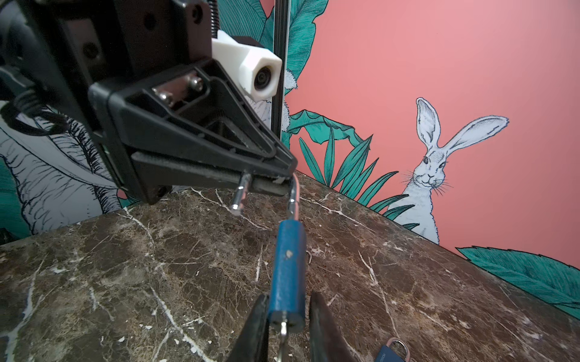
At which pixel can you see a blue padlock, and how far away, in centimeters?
(287, 260), 8.6 centimeters

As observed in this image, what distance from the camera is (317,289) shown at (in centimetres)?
36.6

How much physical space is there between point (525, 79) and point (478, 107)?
0.224ft

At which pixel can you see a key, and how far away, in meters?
[283, 329], 0.082 meters

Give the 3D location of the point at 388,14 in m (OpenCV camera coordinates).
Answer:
(0.236, -0.382, 0.479)

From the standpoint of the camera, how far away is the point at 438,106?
18.04 inches

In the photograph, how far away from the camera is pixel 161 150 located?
9.4cm

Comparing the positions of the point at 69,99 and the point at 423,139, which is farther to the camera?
the point at 423,139

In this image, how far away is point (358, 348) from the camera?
29.3 cm

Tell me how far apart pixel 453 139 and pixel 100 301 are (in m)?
0.727

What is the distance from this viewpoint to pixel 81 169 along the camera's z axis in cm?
46.2

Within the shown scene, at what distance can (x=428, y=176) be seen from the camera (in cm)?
50.5

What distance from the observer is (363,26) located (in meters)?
0.520

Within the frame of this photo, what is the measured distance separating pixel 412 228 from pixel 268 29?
716 mm

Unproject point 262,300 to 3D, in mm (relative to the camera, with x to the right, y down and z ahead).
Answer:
(-11, 43, 84)

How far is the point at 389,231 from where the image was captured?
516mm

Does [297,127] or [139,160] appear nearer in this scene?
[139,160]

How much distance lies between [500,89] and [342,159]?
36.7 cm
